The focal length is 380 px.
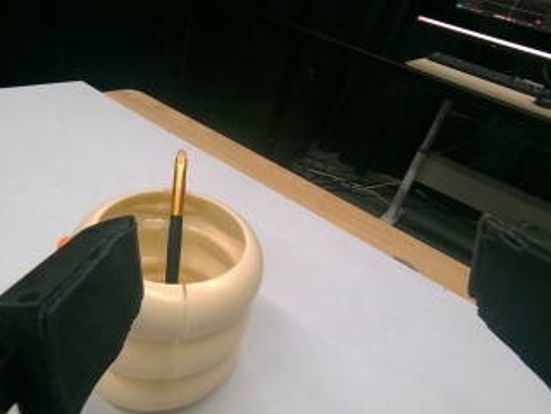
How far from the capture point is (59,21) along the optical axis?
1046 mm

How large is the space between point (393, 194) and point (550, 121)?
1.241m

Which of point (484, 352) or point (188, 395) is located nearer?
point (188, 395)

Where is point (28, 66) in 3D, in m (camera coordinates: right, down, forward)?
(-0.690, -0.392, 1.032)

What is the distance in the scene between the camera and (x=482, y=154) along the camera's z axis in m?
1.737

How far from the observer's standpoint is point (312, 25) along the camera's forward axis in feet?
4.937

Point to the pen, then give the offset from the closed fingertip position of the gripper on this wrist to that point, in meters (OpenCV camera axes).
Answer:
(176, 216), offset (-0.061, -0.001, 0.088)

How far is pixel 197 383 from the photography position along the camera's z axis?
0.688 feet

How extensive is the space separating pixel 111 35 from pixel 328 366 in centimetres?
128.8

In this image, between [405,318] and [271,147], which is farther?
[271,147]

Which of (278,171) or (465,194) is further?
(465,194)

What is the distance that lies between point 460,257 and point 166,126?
1.640 m

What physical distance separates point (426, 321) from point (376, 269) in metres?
0.068

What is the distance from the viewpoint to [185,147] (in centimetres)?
49.3

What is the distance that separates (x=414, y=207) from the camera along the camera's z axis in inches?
82.04

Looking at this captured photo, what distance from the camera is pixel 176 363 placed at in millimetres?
189

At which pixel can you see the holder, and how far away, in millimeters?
[179,325], 173 millimeters

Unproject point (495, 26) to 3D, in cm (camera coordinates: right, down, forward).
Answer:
(79.0, -64.8, 134.0)

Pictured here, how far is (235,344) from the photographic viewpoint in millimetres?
213
